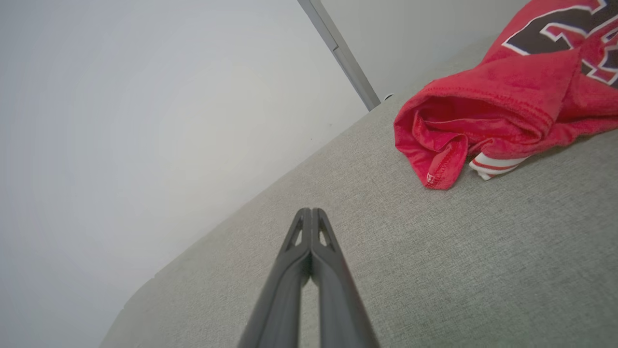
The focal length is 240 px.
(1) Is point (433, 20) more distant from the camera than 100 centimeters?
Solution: No
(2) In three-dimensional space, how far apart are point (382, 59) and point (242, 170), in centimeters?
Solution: Approx. 45.5 centimeters
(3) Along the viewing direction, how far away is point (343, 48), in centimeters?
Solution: Approx. 55.8 centimeters
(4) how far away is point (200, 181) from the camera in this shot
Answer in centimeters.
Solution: Approx. 61.5 centimeters
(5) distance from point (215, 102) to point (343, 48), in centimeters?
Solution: Approx. 33.1 centimeters
